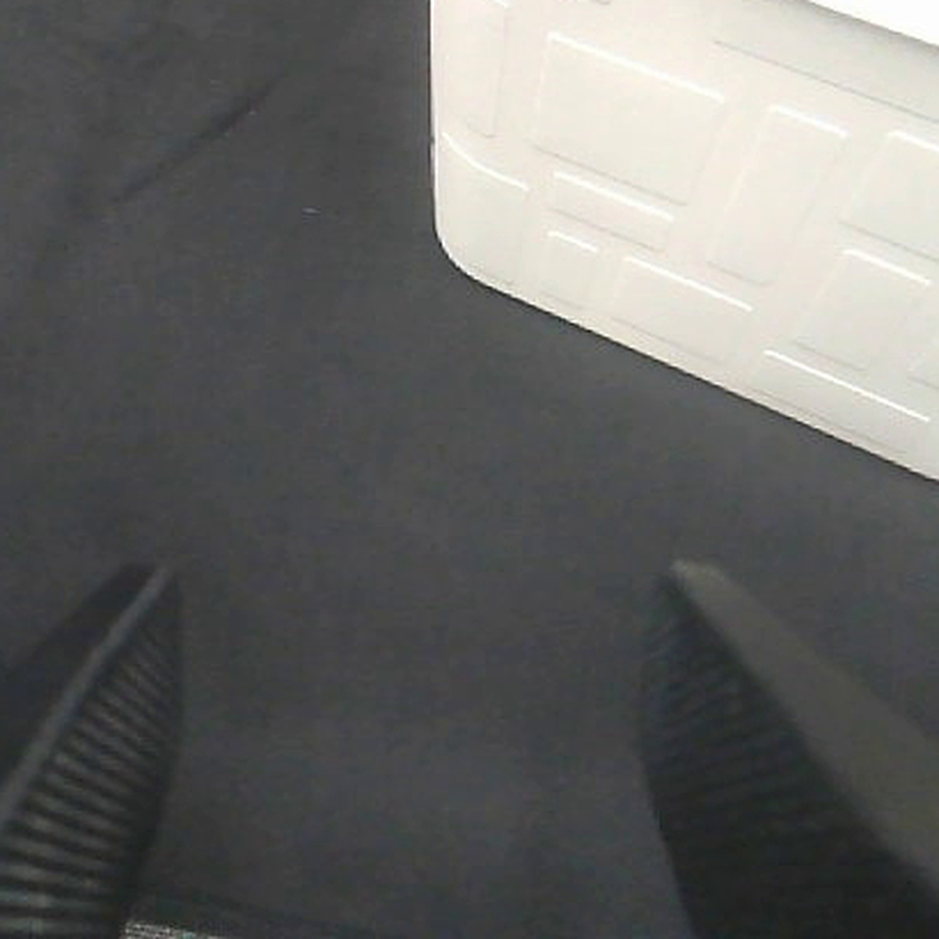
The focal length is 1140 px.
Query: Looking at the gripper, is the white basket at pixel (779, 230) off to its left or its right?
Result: right
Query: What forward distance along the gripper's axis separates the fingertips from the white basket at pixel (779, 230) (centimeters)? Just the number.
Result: 18.4
